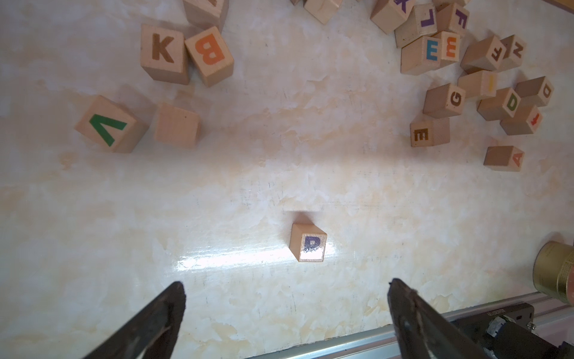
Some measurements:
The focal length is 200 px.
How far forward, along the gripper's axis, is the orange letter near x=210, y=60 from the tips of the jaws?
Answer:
126 mm more.
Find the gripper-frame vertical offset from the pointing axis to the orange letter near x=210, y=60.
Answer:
Approximately 93 mm up.
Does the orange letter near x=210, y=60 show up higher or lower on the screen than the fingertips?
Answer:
In the photo, the orange letter near x=210, y=60 appears higher than the fingertips.
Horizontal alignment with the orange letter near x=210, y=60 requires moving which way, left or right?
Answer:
That's left.
